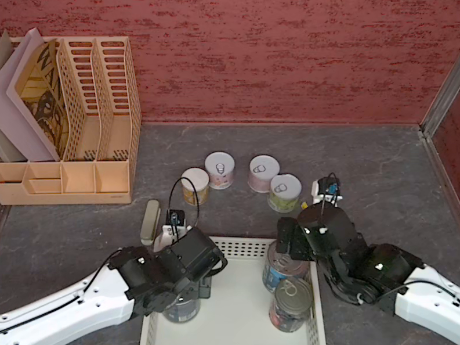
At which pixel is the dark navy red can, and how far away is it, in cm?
(293, 305), 79.2 cm
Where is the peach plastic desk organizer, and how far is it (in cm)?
(60, 118), 107.8 cm
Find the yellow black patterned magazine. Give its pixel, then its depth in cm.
(42, 87), 100.8 cm
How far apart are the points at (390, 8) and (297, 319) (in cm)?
73.1
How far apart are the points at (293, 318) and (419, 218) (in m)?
0.460
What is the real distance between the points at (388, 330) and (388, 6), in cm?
72.2
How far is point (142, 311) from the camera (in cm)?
55.2
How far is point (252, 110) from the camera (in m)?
1.239
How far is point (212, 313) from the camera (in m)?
0.876
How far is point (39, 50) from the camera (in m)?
1.004
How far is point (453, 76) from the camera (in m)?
1.107
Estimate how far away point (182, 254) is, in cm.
59.9
